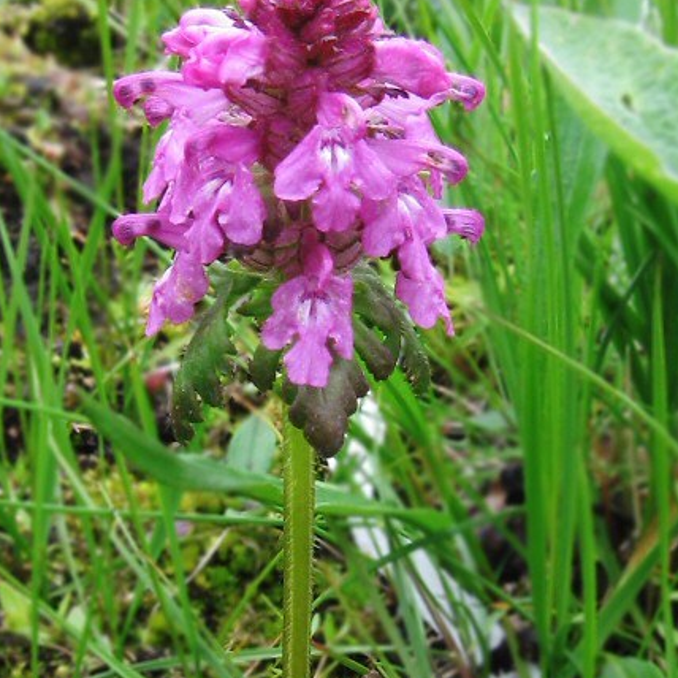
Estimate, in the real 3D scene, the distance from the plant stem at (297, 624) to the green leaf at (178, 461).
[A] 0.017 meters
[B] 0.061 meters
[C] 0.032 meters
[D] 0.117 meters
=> C
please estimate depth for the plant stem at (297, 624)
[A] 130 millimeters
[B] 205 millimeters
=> B
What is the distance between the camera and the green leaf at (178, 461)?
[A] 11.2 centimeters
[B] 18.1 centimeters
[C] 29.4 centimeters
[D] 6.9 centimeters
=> B
